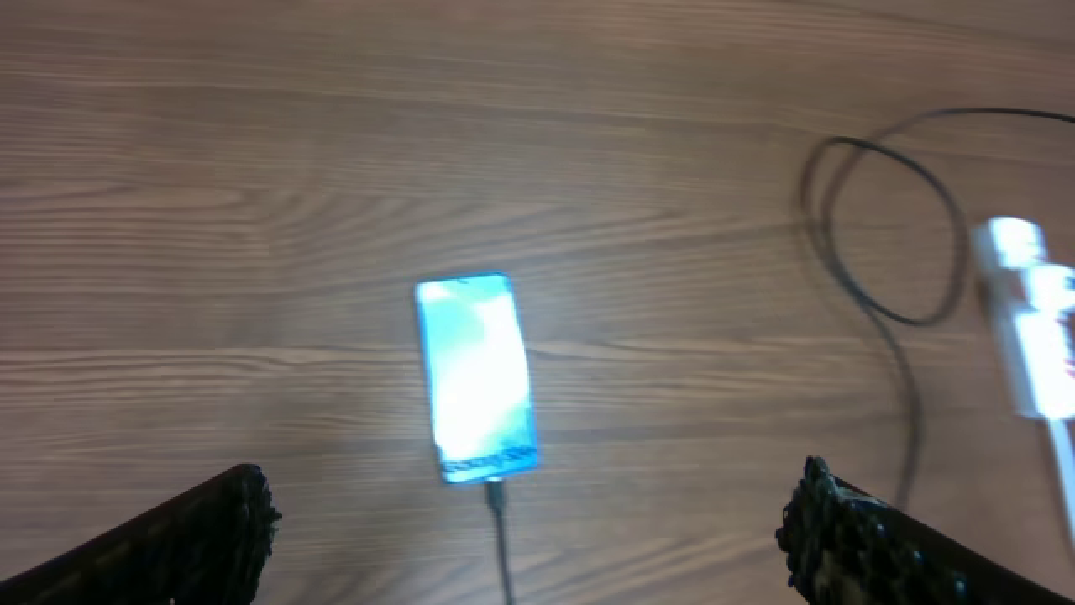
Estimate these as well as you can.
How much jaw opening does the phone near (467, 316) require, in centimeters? 7.7 centimetres
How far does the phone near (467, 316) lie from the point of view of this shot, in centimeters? 43.3 centimetres
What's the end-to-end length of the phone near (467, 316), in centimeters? 15.8 centimetres
